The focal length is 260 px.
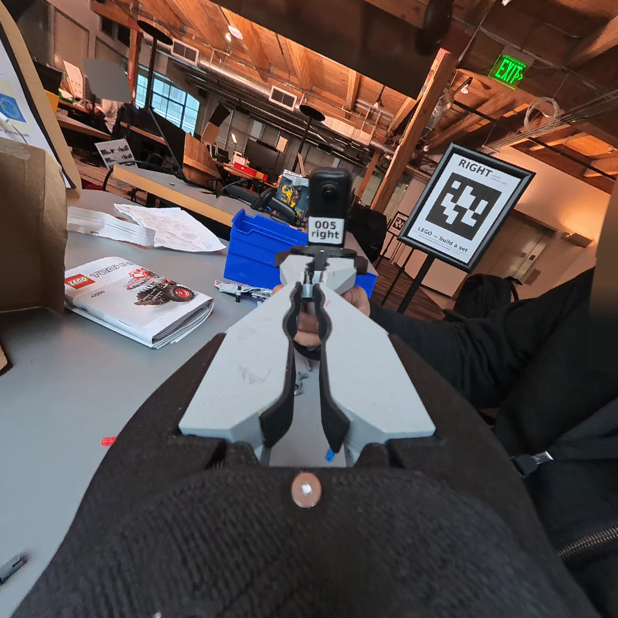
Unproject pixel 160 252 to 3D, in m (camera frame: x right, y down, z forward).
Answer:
(-0.262, -0.099, 0.458)

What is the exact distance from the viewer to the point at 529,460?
260 millimetres

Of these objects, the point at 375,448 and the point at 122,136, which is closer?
the point at 375,448

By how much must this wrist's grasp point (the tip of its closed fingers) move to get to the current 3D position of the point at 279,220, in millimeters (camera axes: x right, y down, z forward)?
(-106, -307, 791)

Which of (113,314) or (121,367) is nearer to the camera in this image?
(121,367)

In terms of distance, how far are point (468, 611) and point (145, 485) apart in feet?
0.196

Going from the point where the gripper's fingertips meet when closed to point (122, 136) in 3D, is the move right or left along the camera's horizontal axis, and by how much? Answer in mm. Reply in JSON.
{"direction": "left", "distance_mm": 2120}

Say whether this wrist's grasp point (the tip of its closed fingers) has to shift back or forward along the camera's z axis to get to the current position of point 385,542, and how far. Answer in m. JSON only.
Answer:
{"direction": "back", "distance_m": 0.109}

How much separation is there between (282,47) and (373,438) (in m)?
6.990

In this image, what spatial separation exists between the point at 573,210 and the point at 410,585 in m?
6.654

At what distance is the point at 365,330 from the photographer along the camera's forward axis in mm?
97

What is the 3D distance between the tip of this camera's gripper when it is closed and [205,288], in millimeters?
302

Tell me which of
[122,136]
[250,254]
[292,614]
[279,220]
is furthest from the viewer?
[122,136]

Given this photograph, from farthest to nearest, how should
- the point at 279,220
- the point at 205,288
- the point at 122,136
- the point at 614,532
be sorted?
the point at 122,136 > the point at 279,220 > the point at 205,288 > the point at 614,532

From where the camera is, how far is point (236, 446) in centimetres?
6.0

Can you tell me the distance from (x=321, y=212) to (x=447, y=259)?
0.665 meters

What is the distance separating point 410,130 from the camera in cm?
336.1

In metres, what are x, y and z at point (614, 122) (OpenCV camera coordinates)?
(3.683, -2.246, 3.128)

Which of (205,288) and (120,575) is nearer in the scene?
(120,575)

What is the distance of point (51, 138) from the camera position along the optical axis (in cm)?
33.0

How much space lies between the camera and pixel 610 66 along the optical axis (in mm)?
2798

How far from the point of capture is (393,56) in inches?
125.09

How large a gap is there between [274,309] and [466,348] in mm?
375

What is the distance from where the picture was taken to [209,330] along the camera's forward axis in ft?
1.031

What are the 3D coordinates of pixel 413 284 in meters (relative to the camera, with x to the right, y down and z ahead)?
(0.358, -0.085, 0.892)

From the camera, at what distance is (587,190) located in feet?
14.464

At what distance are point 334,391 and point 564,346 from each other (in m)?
0.355
